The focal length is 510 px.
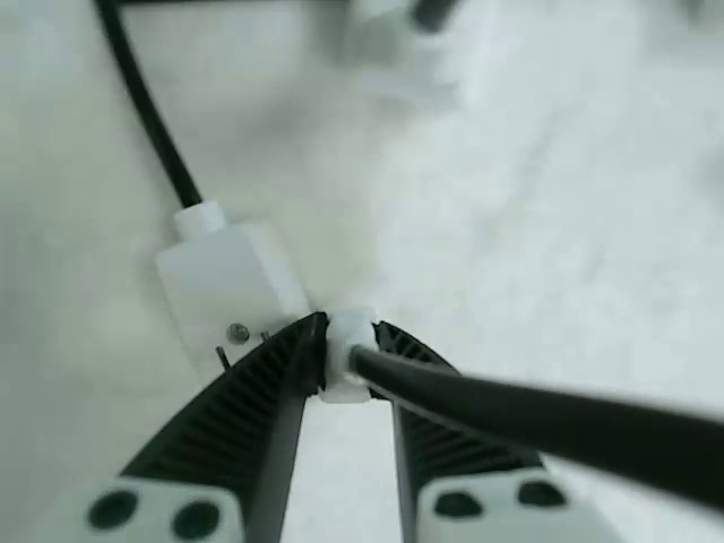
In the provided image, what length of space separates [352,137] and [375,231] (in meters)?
0.03

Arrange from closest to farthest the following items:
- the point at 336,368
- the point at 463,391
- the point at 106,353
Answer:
the point at 463,391 → the point at 336,368 → the point at 106,353

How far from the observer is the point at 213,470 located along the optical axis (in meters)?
0.09

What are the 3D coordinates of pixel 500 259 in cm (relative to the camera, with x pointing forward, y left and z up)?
(14.0, -3.9, 0.1)

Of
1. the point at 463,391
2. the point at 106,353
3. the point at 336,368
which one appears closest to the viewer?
the point at 463,391

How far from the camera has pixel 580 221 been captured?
13.7 centimetres

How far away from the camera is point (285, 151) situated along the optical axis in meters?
0.14

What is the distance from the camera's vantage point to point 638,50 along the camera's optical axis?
0.13 metres

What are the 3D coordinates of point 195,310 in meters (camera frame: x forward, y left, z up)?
(0.143, 0.044, -0.013)

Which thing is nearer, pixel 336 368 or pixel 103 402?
pixel 336 368

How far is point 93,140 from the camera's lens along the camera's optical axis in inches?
5.34

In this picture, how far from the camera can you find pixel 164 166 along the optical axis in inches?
5.37

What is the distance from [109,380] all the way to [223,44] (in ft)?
0.33

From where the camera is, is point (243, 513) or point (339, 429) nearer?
point (243, 513)

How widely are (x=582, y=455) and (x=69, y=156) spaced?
5.48 inches

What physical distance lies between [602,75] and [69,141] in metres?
0.14

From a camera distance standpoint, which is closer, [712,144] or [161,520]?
[161,520]

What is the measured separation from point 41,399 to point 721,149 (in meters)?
0.20

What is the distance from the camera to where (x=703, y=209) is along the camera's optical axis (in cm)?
13.6

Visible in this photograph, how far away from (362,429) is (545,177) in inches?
3.48

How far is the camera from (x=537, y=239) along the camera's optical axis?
13.8 cm

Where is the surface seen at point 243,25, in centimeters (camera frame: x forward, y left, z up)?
(12.8, 2.8, 5.9)

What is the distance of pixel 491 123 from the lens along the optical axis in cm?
13.2
